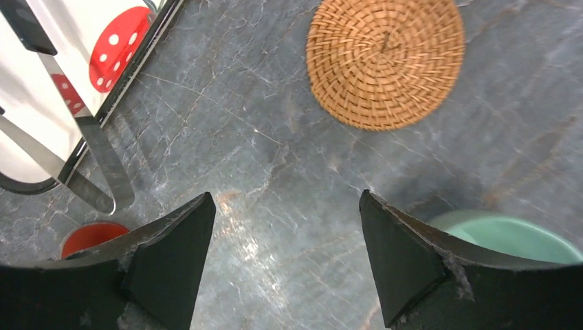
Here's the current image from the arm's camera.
Query: How far off is the spot at (233, 229) from whoever took this picture?
Result: 0.218 m
Query: the depth at the spot at (403, 198)?
Result: 0.203 m
Query: Under 0.37 m from the camera, the spot at (489, 177)?
Result: Yes
Query: distance from camera to the spot at (49, 200)?
Result: 0.230 m
Query: Depth of the spot at (256, 232) from the viewer?
Result: 0.217 m
